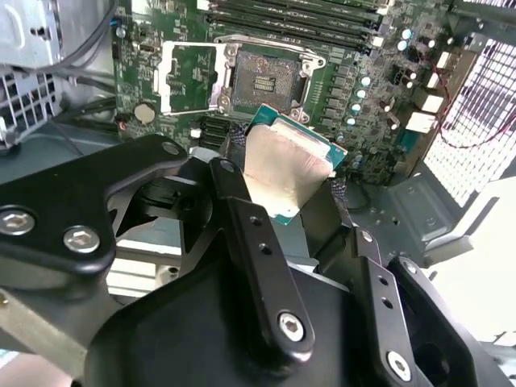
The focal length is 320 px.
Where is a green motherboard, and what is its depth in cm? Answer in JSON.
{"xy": [339, 64], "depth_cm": 29.2}
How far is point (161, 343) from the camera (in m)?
0.054
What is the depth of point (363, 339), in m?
0.072
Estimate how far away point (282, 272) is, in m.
0.074
